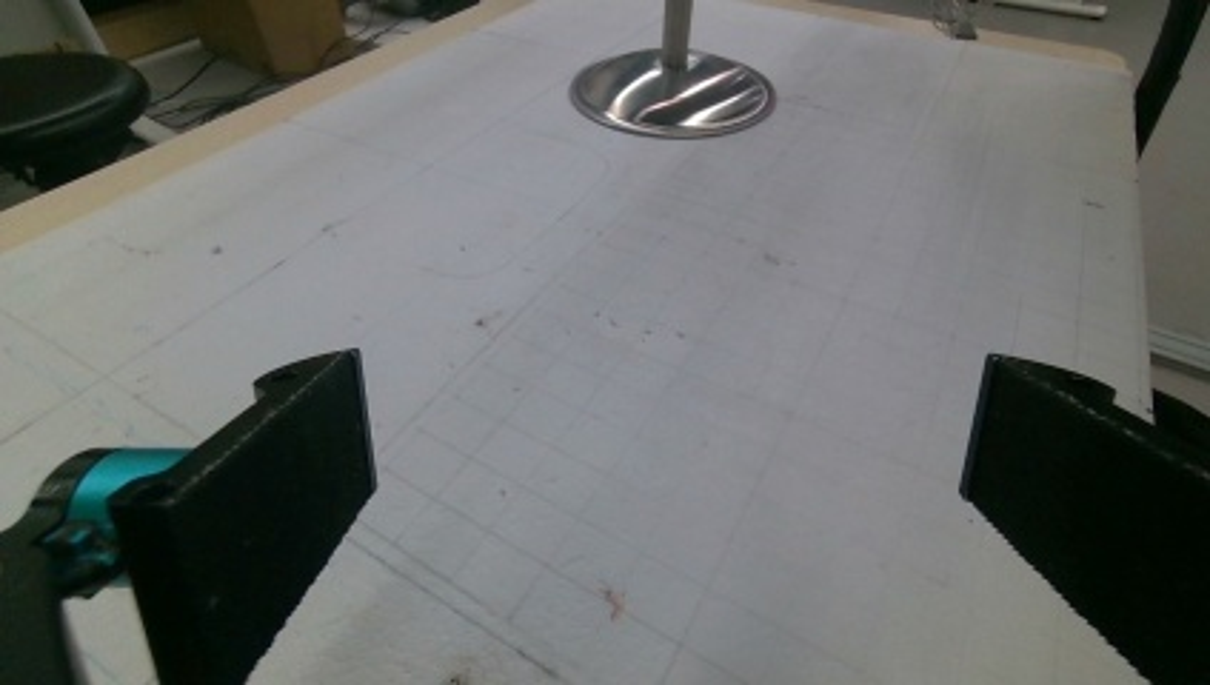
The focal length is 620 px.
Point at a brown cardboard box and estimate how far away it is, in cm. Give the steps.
Pixel: (278, 35)
Edge pixels: (201, 38), (341, 38)
Apparent size = 341 - 201 = 140 px
Real size ≈ 45.5 cm
Depth = focal length × real size / apparent size = 620 × 45.5 / 140 = 201.5 cm
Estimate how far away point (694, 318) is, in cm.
28.3
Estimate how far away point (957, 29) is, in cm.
56.4
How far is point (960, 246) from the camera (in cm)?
32.4
